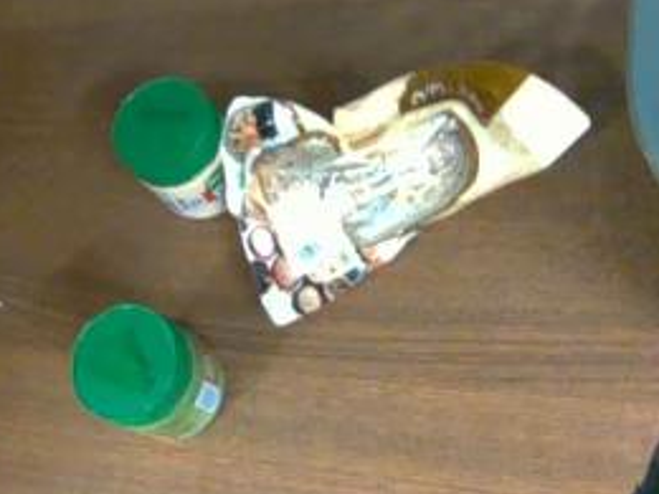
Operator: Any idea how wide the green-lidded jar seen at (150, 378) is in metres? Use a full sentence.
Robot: The width of the green-lidded jar seen at (150, 378) is 0.062 m.
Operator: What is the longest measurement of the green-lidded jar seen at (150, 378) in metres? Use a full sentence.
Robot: At its longest, the green-lidded jar seen at (150, 378) measures roughly 0.094 m.
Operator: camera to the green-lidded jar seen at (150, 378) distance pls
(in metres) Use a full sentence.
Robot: The green-lidded jar seen at (150, 378) has a depth from the camera of 0.452 m.
